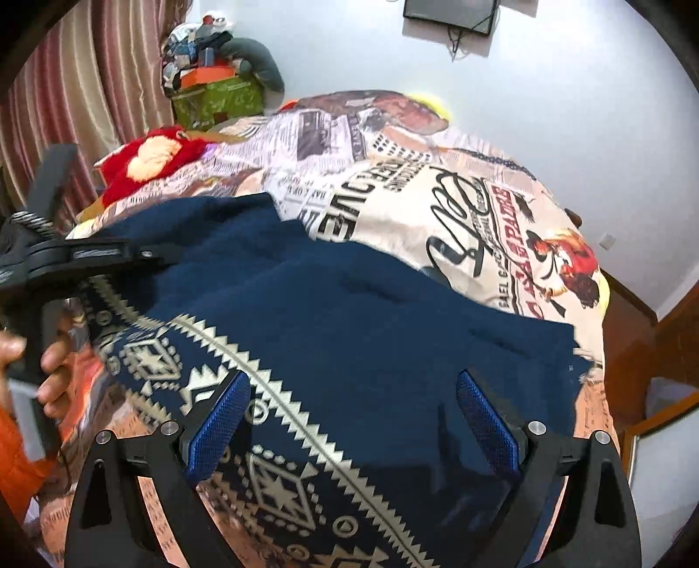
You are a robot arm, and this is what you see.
Do you have the printed bedspread in sight?

yes

Give the pixel coordinates of the red plush toy.

[153, 162]

Estimate the camera's range to the spot at pixel [421, 137]. In m, please. No need to be exact. Just the number.

0.50

